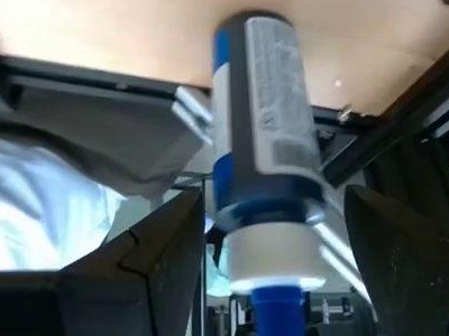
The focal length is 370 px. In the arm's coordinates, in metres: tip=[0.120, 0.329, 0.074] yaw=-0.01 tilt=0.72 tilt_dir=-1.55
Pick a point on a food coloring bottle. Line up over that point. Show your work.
Food coloring bottle: pixel (262, 124)
Going straight down, the gripper lands at: (262, 23)
Gap right in the image ≈ -0.003 m
Gap up in the image ≈ 0.012 m (measured parallel to the ground, though from here the point appears below the landing spot)
Image right, in the arm's axes = (cos(yaw), sin(yaw)) = (cos(-0.01), sin(-0.01)) = (1.000, -0.010)
Image up, in the arm's axes = (-sin(yaw), cos(yaw)) = (0.010, 1.000)
Move = gap right * image right + gap up * image up = -0.003 * (1.000, -0.010) + 0.012 * (0.010, 1.000) = (-0.003, 0.012) m
Target = tip + move = (0.120, 0.329) + (-0.003, 0.012) = (0.117, 0.341) m
Distance to move = sqrt((-0.003)^2 + 0.012^2) = 0.012 m
Lined up before the move (within 0.02 m)? 0.012 < 0.02, so yes
